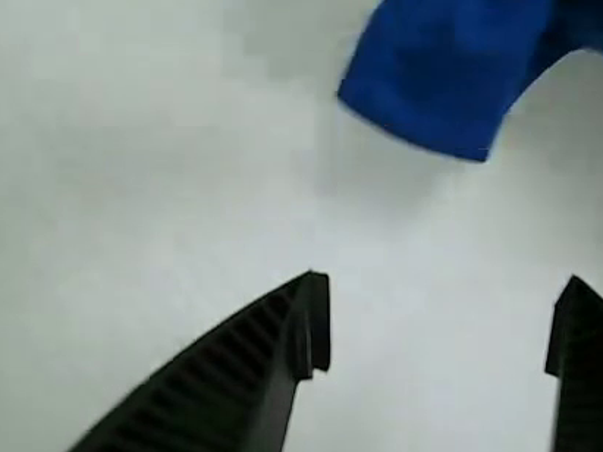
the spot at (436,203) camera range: 22.0 cm
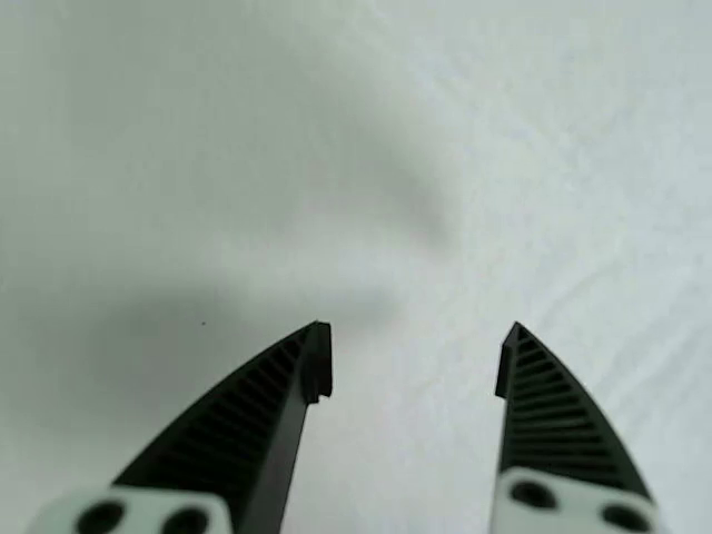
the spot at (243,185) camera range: 15.7 cm
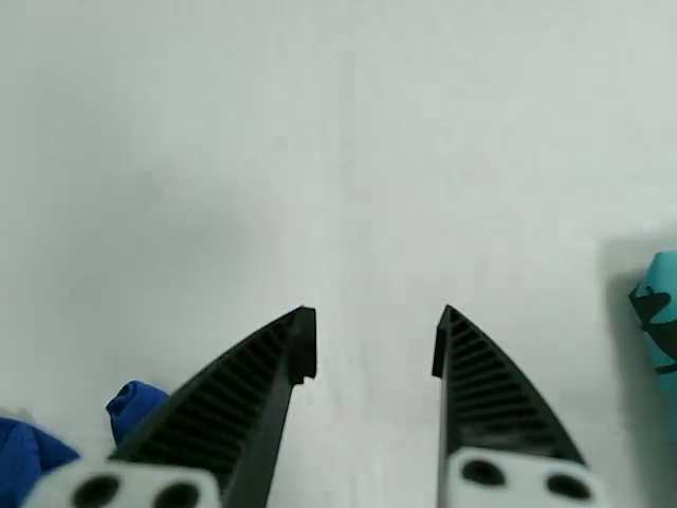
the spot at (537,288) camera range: 24.6 cm
